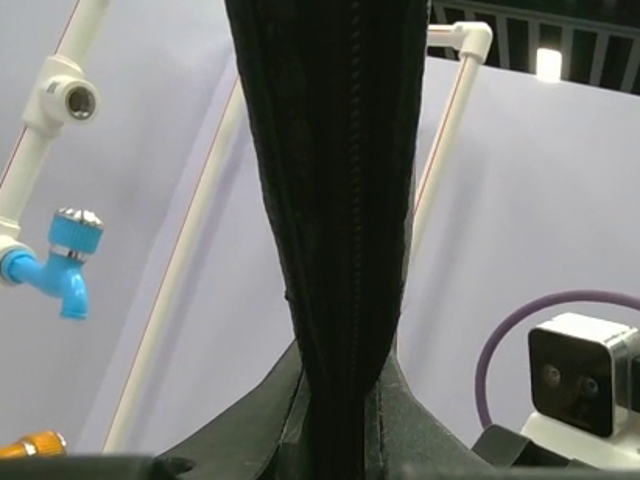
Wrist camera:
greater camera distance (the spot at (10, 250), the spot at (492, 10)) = The spot at (492, 10).
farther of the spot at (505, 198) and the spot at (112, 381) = The spot at (112, 381).
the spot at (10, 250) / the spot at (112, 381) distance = 55.6 centimeters.
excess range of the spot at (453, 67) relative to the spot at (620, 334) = 68.4 centimeters.
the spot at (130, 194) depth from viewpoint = 98.5 centimeters.
